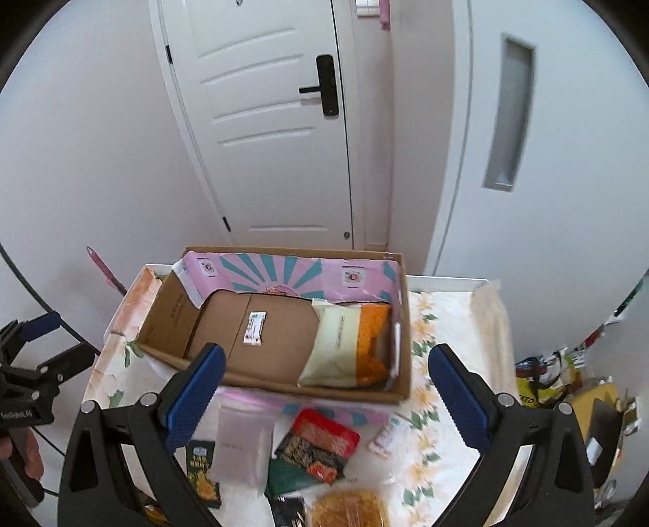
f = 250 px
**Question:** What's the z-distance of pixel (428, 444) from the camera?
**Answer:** 8.8 inches

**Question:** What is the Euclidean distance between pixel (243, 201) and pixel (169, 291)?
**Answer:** 42.9 inches

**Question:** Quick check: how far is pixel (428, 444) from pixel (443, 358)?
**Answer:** 8.7 inches

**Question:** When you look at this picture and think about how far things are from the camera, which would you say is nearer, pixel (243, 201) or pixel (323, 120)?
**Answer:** pixel (323, 120)

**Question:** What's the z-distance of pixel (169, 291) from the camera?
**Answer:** 12.0 inches

